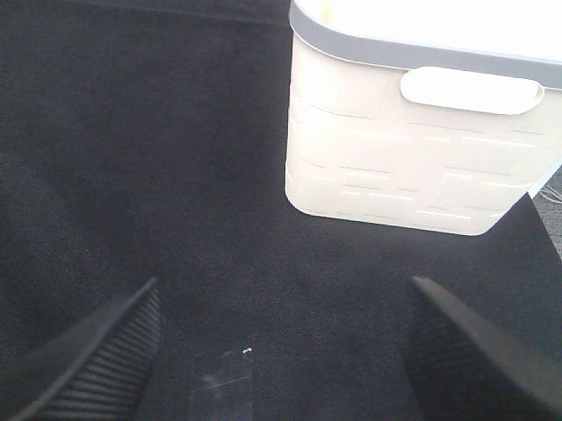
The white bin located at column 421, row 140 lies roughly 25 centimeters from the fingertips.
